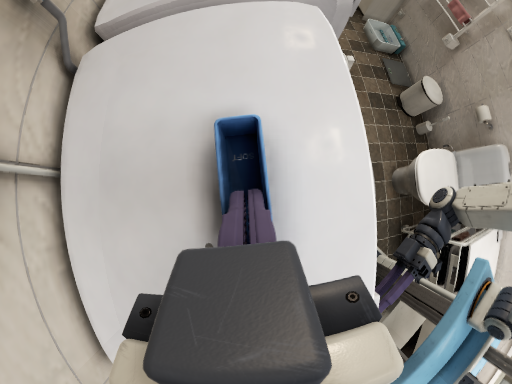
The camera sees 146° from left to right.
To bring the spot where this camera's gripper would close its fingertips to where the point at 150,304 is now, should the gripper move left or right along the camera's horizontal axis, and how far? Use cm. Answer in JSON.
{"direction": "left", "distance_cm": 2.8}

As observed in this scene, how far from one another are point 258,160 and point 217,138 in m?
0.058

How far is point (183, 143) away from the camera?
0.673ft

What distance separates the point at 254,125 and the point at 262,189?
0.063m

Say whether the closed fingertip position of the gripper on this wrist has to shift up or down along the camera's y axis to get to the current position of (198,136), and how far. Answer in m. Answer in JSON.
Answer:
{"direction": "up", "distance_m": 0.066}

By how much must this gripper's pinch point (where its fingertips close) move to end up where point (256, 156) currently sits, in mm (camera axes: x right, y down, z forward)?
(8, -42, 34)

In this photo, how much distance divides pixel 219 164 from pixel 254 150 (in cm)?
5.9

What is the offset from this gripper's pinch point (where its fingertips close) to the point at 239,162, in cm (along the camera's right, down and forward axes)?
(-0.9, -3.6, 3.4)

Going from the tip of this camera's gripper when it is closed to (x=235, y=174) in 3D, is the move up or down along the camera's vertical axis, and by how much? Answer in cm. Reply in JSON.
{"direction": "up", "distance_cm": 2.4}

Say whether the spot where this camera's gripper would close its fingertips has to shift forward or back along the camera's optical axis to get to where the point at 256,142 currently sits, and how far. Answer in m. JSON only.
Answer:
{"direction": "forward", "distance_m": 0.034}

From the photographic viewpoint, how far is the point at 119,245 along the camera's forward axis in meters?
0.202

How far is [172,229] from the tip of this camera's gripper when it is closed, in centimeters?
9.7

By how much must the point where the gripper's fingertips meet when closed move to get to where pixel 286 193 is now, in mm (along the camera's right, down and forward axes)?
(39, -4, 37)

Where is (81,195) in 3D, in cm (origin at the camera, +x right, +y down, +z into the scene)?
(-24.1, 0.5, 20.3)

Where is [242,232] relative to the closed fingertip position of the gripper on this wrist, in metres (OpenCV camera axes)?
(0.000, 0.017, -0.058)

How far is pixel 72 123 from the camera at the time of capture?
0.204 metres

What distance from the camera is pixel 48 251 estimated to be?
0.576 feet

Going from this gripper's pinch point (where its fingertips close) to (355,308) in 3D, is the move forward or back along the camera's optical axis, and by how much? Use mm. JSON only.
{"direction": "back", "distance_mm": 121}

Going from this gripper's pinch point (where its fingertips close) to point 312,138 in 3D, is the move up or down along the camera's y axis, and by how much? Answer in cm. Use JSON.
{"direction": "up", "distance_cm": 6.4}

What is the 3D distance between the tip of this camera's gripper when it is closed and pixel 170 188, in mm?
93
